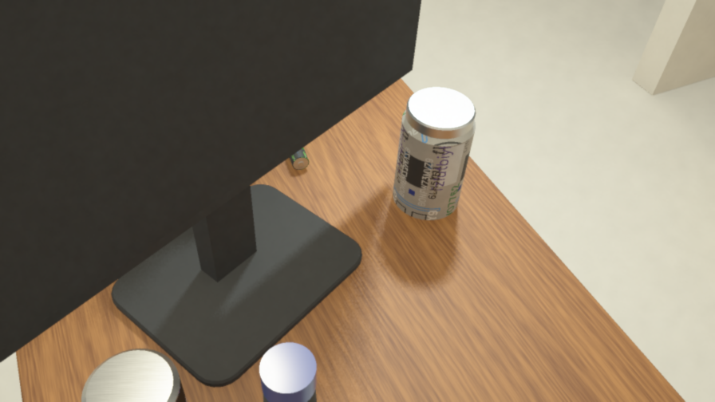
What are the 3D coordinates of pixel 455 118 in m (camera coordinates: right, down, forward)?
(0.099, -0.084, 0.646)

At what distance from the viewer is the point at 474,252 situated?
0.70 m

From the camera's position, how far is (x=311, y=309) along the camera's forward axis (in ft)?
2.08

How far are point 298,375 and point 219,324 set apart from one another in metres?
0.29

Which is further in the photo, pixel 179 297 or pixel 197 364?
pixel 179 297

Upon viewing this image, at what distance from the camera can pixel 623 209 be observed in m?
2.05

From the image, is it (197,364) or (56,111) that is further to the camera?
(197,364)

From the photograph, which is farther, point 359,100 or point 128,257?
point 359,100

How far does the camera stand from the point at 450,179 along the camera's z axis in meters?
0.69

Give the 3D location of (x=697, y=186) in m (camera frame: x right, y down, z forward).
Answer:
(1.143, -0.050, 2.148)

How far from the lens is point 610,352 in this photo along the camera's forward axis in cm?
62.2

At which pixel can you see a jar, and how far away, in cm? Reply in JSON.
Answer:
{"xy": [433, 152], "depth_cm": 65.3}

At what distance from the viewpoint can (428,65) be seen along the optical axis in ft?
8.44

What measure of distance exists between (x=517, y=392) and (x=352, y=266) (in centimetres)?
20.3

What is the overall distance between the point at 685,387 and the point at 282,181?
53.10 inches

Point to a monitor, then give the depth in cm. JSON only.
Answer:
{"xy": [175, 154], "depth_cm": 48.9}

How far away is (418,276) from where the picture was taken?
0.68 metres

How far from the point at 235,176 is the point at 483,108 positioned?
1947 millimetres

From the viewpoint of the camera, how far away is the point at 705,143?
231.1cm
